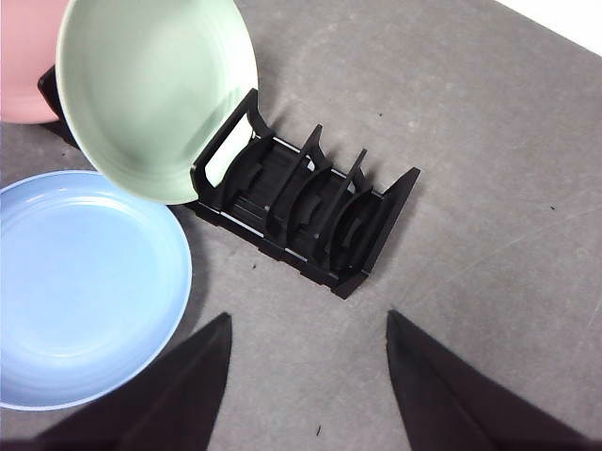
blue plate in view: Y
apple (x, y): Not in view
the spot at [204, 381] depth: 10 cm
